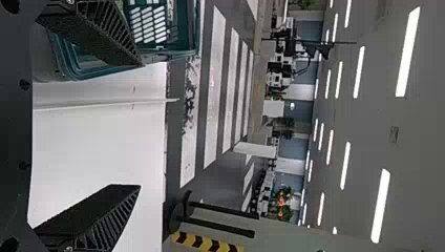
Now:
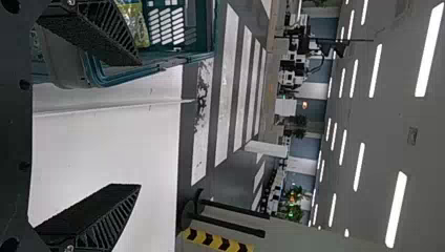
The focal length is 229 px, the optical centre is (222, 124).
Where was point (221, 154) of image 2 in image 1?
[210, 156]
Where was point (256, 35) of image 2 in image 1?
[243, 37]
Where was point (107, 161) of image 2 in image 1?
[89, 160]
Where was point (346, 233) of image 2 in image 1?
[334, 231]
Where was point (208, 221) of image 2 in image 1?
[198, 223]
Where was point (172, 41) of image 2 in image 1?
[154, 39]
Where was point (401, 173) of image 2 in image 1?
[384, 170]
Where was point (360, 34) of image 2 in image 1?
[344, 36]
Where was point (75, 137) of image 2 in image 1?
[54, 135]
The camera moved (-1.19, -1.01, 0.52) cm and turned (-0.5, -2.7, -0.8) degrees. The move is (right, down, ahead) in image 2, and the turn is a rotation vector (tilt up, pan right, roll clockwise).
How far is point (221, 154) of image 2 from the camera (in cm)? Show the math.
Same point in image 1: (210, 156)
Lens distortion: small
Without the rotation = (210, 156) rotated by (0.5, 2.7, 0.8) degrees = (220, 154)
Shift in x = 220 - 221 = -1 px, too small to triangulate
Estimated depth: about 355.8 cm
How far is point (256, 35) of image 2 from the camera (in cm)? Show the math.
Same point in image 1: (243, 37)
Lens distortion: small
Without the rotation = (243, 37) rotated by (0.5, 2.7, 0.8) degrees = (255, 35)
Shift in x = 255 - 256 = -1 px, too small to triangulate
Estimated depth: about 477.4 cm
